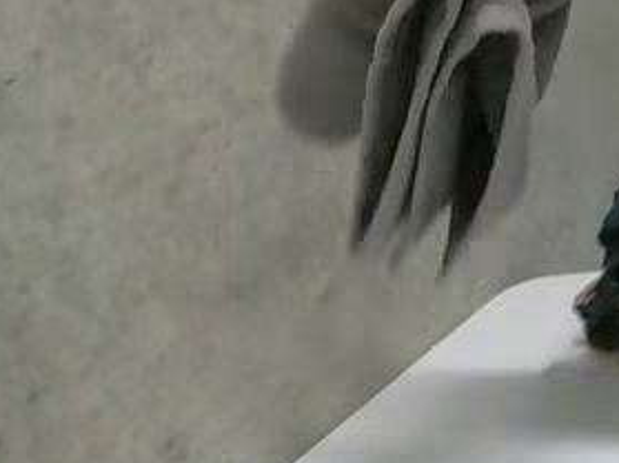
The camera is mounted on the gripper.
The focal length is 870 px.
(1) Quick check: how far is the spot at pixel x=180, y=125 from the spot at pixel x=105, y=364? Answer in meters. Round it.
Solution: 0.21 metres.
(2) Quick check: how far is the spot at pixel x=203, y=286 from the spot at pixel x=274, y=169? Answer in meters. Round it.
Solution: 0.13 metres.
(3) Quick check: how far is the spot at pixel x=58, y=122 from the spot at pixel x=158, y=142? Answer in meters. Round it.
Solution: 0.09 metres.
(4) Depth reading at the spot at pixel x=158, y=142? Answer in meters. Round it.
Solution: 0.74 metres.
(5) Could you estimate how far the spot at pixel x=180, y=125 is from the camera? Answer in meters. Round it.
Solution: 0.76 metres.
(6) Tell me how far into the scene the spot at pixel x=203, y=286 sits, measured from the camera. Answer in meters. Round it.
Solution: 0.75 metres.
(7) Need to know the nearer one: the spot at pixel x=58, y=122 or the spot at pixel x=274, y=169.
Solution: The spot at pixel x=58, y=122.
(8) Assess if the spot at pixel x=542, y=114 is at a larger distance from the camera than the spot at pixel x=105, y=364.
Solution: Yes.
